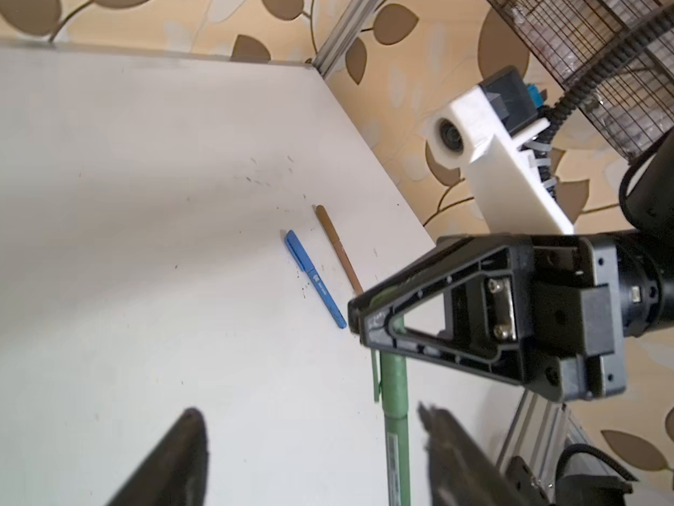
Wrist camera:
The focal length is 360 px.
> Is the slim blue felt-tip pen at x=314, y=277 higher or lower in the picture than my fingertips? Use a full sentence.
In the picture, the slim blue felt-tip pen at x=314, y=277 appears higher than the fingertips.
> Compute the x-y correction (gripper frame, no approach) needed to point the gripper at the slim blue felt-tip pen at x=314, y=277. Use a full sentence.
It's 0.1 cm to the left and 18.2 cm down in the gripper's frame.
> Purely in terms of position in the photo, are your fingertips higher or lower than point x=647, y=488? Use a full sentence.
The fingertips are higher in the photo.
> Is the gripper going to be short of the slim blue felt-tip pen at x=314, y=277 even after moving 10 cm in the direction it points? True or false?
True
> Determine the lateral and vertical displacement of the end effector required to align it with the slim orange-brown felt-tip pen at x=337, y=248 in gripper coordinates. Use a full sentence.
Move the gripper 3.3 cm to the right and 17.8 cm down.
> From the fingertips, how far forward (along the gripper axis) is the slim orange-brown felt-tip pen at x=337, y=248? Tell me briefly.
Something like 39.4 cm.
